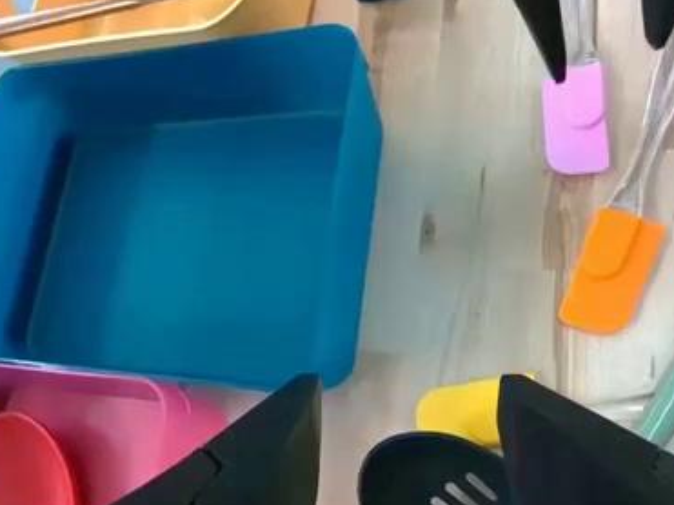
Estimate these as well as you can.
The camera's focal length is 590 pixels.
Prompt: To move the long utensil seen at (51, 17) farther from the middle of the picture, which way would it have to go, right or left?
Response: left

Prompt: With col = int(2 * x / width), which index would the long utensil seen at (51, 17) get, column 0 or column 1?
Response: column 0

